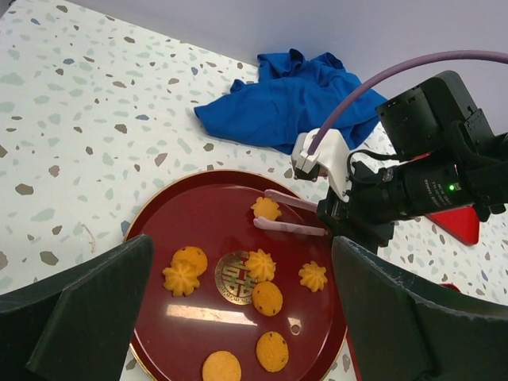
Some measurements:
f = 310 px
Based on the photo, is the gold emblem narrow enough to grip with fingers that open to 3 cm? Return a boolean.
False
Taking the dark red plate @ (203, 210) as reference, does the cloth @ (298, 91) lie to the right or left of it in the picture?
right
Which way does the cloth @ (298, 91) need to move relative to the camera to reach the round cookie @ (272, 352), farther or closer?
closer
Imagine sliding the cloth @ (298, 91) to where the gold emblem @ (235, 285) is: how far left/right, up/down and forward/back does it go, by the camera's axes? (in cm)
9.8 left, 29.1 down, 13.4 back
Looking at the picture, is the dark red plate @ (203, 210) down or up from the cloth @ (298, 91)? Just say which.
down
